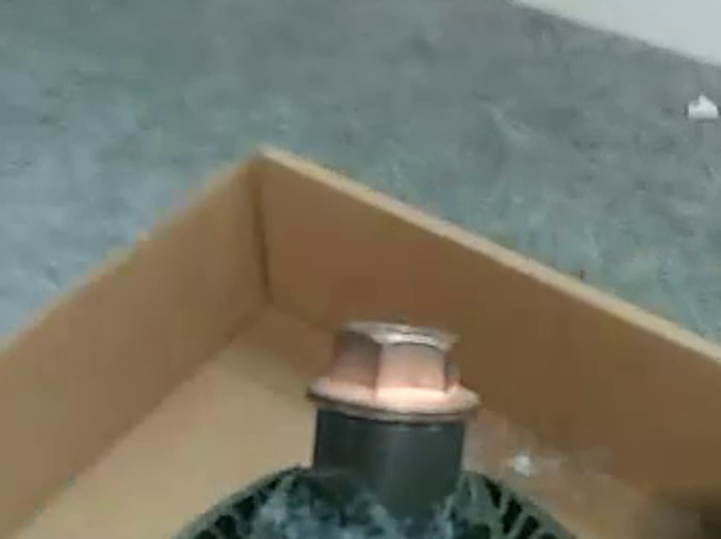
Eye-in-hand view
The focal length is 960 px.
Q1. For the log: distance between the copper bolt at (393, 369) and the cardboard box at (581, 352)?
A1. 4.2 inches

Q2. is the cardboard box at (581, 352) further away than 4 inches from cam
A2. yes

Q3. Which is nearer to the camera, would you say: pixel (167, 393) or the copper bolt at (393, 369)?
A3. the copper bolt at (393, 369)

Q4. Of the two, pixel (62, 314) and pixel (257, 278), which is closest to the camera?
A4. pixel (62, 314)

Q5. Depth reading at pixel (643, 5)?
A5. 13.9 inches

Q6. Please tell me the depth of pixel (683, 173) as seen from the camera.
A6. 11.9 inches

Q7. Along the viewing direction, how far away is pixel (553, 67)?
A7. 13.6 inches

